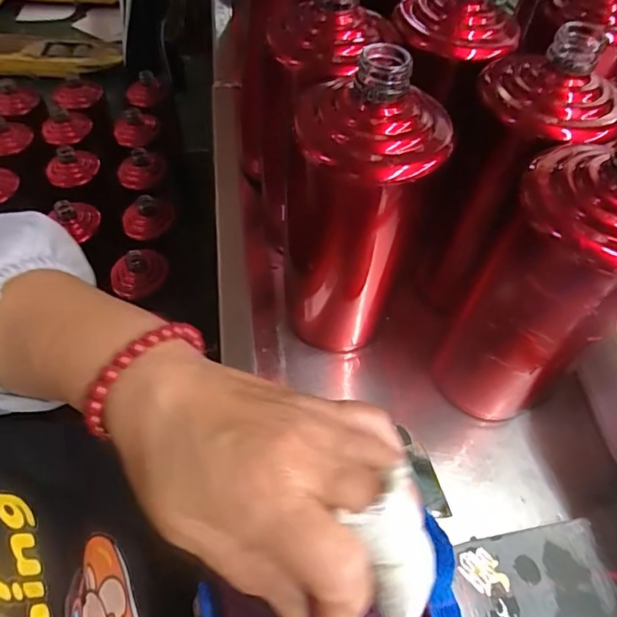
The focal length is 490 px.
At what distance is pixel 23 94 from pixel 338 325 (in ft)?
2.59

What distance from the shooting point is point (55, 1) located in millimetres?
1836

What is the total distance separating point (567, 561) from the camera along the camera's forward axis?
0.923 feet

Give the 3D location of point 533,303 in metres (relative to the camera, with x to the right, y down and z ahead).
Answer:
(0.119, -0.003, 0.262)

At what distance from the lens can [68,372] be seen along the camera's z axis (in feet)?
0.73

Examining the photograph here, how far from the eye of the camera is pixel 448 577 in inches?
9.74

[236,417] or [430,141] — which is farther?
[430,141]

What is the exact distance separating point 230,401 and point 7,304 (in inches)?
5.02

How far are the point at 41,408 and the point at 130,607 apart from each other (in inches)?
4.95

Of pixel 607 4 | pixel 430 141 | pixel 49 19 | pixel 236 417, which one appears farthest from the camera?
pixel 49 19

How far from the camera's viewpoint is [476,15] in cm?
30.8

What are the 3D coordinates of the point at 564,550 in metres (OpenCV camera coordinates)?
(0.147, 0.139, 0.285)

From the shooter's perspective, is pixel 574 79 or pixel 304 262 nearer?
pixel 574 79

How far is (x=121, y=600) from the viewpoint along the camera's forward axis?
0.28 meters

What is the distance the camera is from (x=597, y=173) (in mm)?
220

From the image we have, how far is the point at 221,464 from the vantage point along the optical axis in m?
0.18

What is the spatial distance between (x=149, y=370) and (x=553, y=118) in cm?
24.5

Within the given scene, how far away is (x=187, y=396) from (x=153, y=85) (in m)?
0.81

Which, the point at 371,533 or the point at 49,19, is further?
the point at 49,19

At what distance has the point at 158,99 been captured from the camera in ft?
2.75

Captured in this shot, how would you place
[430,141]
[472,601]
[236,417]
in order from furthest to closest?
[472,601], [430,141], [236,417]

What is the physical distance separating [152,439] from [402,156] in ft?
0.54

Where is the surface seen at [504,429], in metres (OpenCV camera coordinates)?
(0.134, 0.083, 0.339)
